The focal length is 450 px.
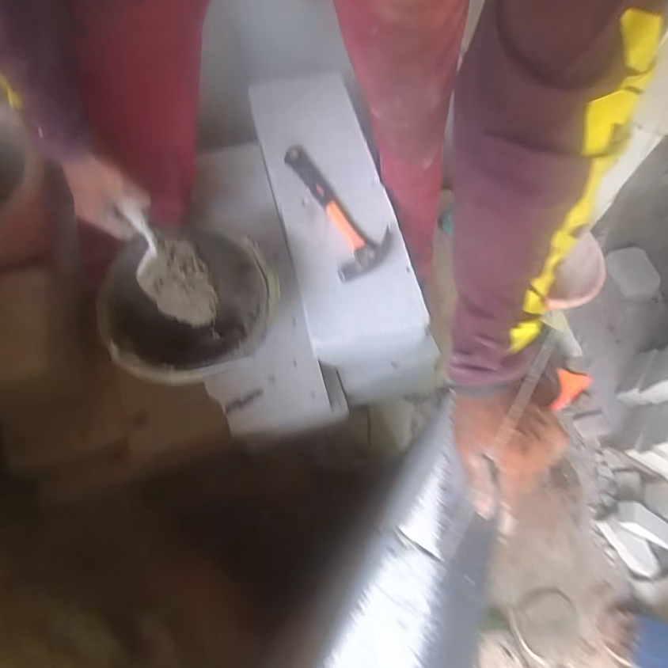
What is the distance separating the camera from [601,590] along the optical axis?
1.57m

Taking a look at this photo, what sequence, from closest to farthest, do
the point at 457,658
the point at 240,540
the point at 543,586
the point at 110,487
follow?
the point at 457,658, the point at 110,487, the point at 240,540, the point at 543,586

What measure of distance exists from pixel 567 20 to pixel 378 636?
46.8 cm

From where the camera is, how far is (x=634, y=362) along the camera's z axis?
6.503 ft

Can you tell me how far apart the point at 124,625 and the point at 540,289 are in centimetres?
82.0

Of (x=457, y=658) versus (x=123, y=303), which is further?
(x=123, y=303)

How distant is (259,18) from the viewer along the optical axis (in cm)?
131.4

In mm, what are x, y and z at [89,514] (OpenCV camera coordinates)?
(-426, 314, 786)

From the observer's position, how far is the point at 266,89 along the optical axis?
0.94 m

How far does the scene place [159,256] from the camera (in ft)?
2.04

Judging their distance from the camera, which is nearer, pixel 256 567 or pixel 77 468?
pixel 77 468

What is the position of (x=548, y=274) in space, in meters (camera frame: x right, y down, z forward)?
(0.167, -0.047, 0.352)

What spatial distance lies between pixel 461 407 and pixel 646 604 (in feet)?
5.34

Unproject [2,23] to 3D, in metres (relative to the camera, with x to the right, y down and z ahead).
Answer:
(-0.299, -0.281, 0.409)

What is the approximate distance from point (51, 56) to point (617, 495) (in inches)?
79.46

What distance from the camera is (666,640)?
1361 millimetres

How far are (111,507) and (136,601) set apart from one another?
16.4 cm

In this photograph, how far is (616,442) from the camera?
173.2 cm

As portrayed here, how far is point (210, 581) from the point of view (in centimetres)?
85.6

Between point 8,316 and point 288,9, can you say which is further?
point 288,9

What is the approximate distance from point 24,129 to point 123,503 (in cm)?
68.7

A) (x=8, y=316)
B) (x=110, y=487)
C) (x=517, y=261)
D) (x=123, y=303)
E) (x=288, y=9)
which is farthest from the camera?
(x=288, y=9)

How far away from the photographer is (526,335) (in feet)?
1.29
